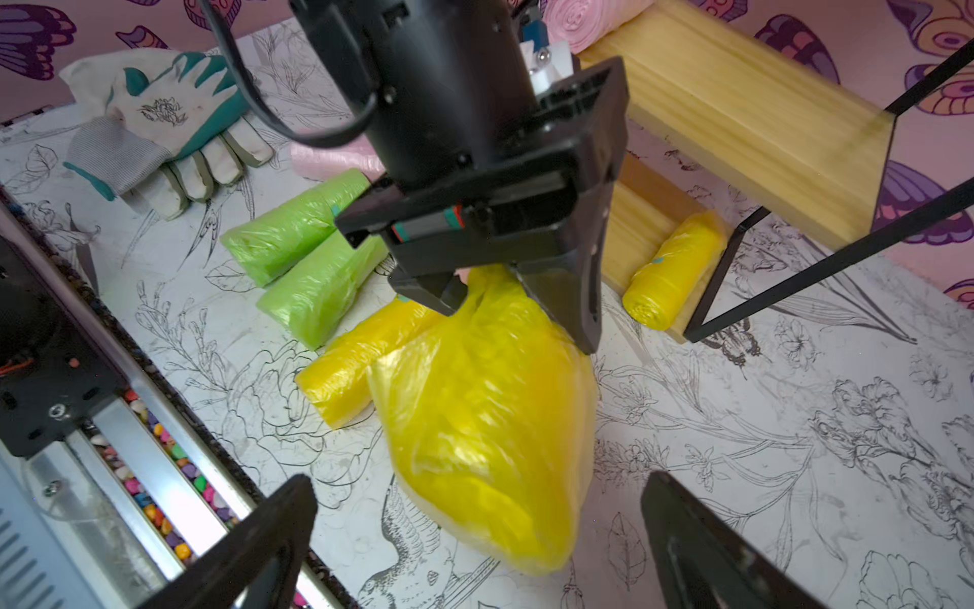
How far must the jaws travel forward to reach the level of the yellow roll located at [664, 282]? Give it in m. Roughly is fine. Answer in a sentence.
The forward distance from the fingertips along the gripper's axis to the yellow roll located at [664, 282] is 0.26 meters.
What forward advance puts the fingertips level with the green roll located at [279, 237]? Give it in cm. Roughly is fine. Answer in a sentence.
Counting only the direction the gripper points, the green roll located at [279, 237] is ahead of the jaw tips by 24 centimeters.
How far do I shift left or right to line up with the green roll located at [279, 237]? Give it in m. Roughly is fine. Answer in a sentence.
The arm's lateral step to align the jaws with the green roll located at [279, 237] is 0.18 meters to the left.
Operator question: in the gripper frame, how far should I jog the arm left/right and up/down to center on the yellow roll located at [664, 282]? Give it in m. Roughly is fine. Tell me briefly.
It's 0.19 meters to the right and 0.05 meters down.
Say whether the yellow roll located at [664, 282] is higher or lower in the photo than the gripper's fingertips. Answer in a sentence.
The yellow roll located at [664, 282] is higher in the photo.
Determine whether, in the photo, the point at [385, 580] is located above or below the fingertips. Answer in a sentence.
The point at [385, 580] appears below the fingertips in the photo.
